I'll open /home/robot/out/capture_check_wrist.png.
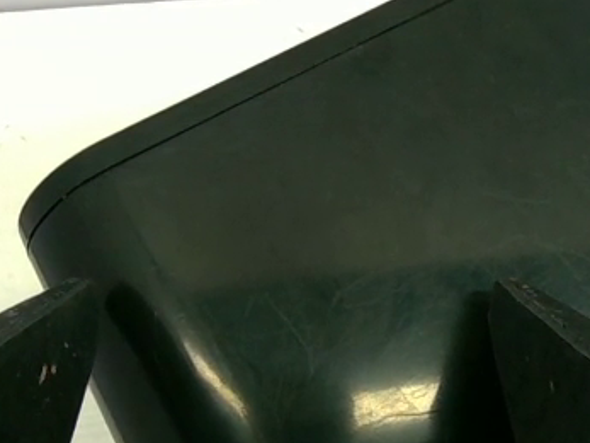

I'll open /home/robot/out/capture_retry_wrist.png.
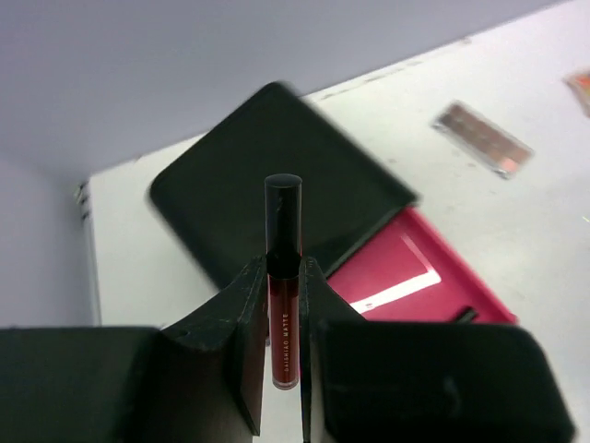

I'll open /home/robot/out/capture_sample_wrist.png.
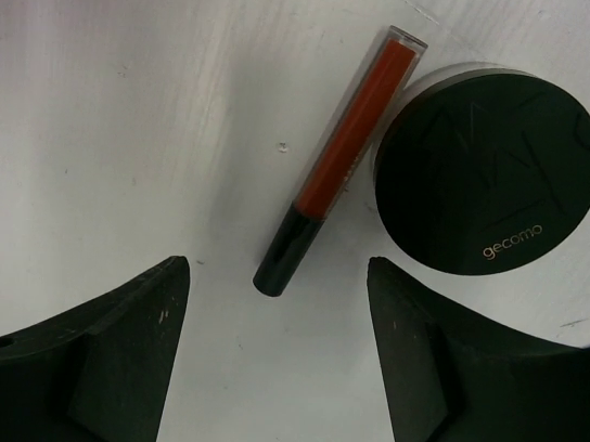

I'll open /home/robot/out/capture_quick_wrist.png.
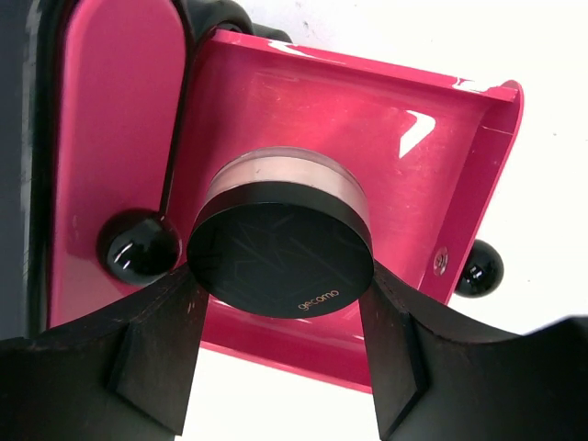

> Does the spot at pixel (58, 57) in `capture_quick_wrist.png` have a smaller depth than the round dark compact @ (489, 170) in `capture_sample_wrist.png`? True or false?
true
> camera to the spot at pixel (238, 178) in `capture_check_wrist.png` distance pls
0.159 metres
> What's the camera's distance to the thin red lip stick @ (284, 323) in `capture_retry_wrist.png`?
0.148 metres
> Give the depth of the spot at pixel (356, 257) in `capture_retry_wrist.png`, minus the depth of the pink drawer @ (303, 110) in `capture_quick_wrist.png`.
0.132 metres
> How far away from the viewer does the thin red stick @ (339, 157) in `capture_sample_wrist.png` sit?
0.139 metres
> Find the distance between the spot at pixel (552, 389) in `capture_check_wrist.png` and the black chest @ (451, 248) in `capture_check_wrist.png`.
0.049 metres
